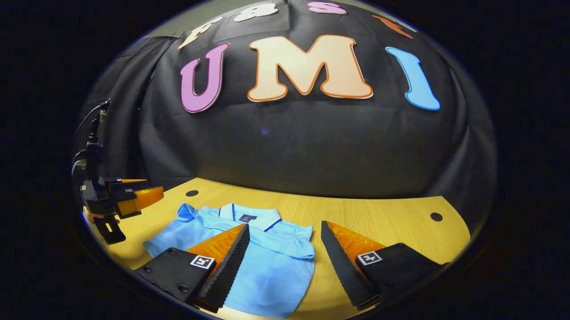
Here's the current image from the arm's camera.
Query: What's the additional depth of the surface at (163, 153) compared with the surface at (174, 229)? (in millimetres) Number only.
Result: 300
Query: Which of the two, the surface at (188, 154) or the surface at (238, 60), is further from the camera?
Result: surface at (188, 154)
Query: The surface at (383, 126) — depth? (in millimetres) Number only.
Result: 327
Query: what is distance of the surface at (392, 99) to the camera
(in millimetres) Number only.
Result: 289
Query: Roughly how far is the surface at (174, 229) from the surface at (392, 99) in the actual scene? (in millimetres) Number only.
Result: 749
